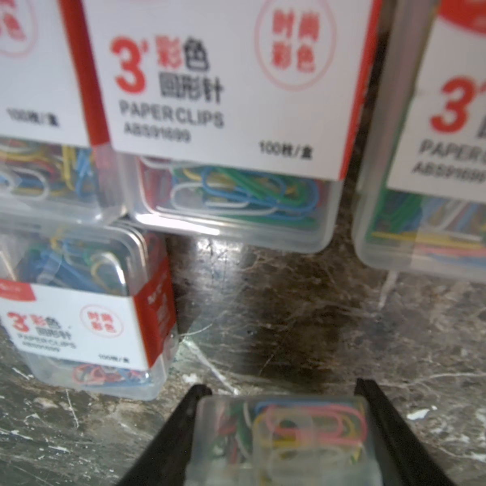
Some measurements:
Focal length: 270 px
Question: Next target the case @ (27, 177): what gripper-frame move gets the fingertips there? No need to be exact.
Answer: Left by 0.06 m, then up by 0.07 m, then forward by 0.00 m

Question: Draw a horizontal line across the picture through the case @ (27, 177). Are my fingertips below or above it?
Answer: Below

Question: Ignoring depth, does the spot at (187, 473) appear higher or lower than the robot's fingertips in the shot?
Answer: Lower

